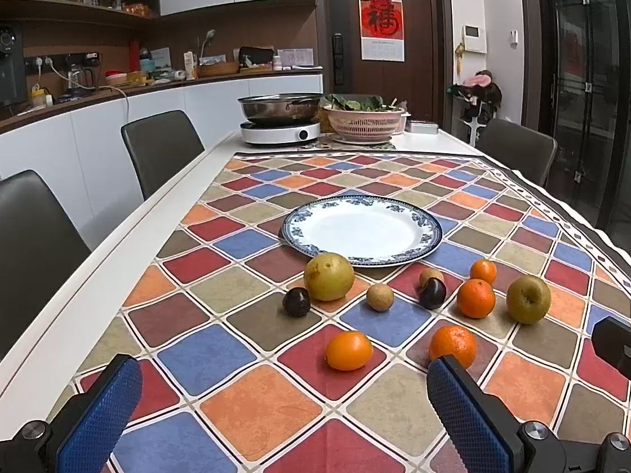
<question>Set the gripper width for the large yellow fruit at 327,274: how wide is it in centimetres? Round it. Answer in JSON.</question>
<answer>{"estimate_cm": 5}</answer>
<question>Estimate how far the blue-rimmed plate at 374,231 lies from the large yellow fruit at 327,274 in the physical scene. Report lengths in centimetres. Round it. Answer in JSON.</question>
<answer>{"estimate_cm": 18}</answer>
